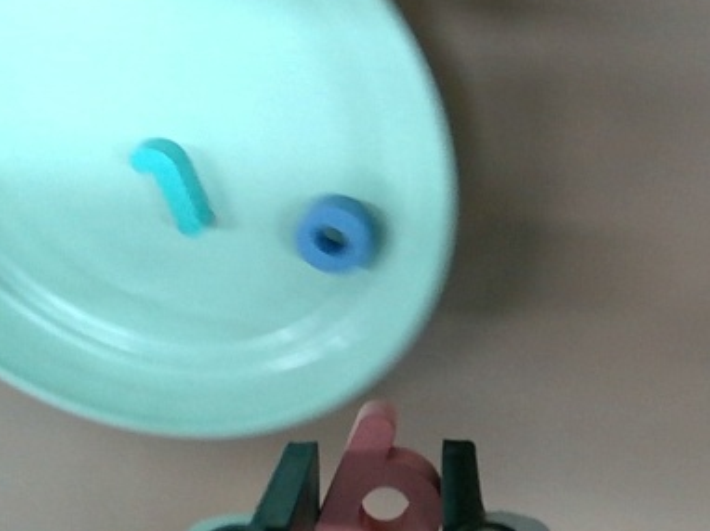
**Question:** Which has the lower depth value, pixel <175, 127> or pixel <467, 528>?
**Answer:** Looks like pixel <467, 528>.

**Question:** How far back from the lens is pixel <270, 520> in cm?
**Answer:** Depth: 13.2 centimetres.

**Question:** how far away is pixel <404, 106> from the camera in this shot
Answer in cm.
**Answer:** Maybe 19.8 centimetres.

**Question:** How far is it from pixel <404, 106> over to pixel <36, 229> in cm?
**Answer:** Looks like 14.1 centimetres.

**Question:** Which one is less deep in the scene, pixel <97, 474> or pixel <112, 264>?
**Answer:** It's pixel <112, 264>.

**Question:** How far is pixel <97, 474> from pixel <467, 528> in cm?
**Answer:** Close to 25.3 centimetres.

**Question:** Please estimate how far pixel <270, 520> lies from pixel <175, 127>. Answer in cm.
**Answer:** Close to 13.6 centimetres.

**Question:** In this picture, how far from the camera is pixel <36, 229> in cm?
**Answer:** Depth: 25.8 centimetres.

